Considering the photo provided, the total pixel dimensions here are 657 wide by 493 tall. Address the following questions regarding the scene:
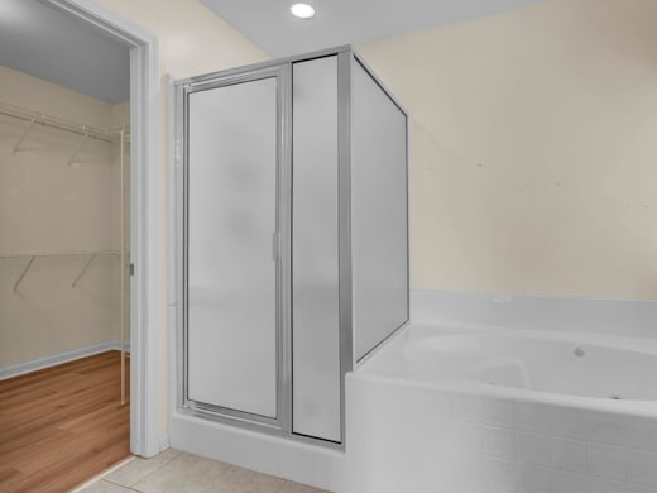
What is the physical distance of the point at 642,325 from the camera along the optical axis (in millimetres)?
2034

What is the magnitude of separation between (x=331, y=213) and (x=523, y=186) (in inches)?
51.4

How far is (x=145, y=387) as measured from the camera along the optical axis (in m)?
2.01

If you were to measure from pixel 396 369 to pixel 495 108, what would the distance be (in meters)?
1.68

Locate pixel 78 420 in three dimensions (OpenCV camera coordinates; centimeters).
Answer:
(-149, 104, 246)

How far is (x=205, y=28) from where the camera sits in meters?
2.39

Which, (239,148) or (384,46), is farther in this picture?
(384,46)

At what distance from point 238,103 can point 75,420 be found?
2109 millimetres

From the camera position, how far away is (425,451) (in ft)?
4.92

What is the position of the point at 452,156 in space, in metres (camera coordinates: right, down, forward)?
(0.80, -0.58, 2.49)

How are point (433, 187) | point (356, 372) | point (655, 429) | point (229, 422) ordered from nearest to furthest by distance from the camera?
point (655, 429), point (356, 372), point (229, 422), point (433, 187)

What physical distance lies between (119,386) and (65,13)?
2467 millimetres

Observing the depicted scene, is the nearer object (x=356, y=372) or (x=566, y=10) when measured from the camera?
(x=356, y=372)

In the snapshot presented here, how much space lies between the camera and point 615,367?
194 centimetres

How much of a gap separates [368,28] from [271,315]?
1933 mm

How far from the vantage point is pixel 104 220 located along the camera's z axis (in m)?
4.06

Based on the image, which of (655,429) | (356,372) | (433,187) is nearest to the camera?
(655,429)

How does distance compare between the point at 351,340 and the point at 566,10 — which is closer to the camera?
the point at 351,340

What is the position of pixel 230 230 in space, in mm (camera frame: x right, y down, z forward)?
(-481, -78, 1991)

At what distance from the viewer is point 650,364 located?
6.07ft

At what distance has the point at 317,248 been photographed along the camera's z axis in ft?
5.85

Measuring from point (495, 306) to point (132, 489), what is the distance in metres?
2.08

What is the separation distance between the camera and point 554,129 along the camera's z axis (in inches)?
87.8
